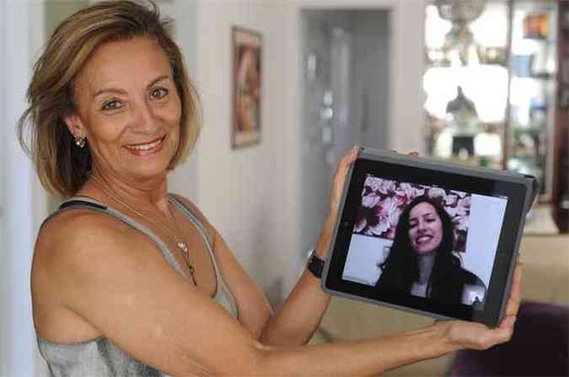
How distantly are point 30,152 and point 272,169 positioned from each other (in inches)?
188

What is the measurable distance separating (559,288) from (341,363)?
2.26 m

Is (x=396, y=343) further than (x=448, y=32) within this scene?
No

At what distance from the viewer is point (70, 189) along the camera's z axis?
1474mm

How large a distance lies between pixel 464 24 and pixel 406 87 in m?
0.63

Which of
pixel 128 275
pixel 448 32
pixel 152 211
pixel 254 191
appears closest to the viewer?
pixel 128 275

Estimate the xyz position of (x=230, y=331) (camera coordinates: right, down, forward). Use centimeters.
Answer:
(-7, 20, 121)

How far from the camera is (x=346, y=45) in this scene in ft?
28.0

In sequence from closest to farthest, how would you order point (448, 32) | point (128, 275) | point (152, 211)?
point (128, 275) < point (152, 211) < point (448, 32)

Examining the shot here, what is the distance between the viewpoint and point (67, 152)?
1447 millimetres

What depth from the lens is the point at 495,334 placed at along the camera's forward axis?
3.93 ft

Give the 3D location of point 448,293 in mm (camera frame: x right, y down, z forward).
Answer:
(232, 148, 1235)

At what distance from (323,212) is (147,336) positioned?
690 centimetres

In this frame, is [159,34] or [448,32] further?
[448,32]

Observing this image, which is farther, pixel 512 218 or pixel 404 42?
pixel 404 42

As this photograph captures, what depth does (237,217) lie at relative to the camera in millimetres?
5094

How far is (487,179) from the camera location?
1.21 m

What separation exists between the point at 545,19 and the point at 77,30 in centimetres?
665

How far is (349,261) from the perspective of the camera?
1306mm

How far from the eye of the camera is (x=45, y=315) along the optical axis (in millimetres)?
1246

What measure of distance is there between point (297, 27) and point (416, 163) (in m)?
5.33

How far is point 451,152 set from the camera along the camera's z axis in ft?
23.7

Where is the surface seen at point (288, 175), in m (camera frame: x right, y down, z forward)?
(0.03, -0.10, 6.53)
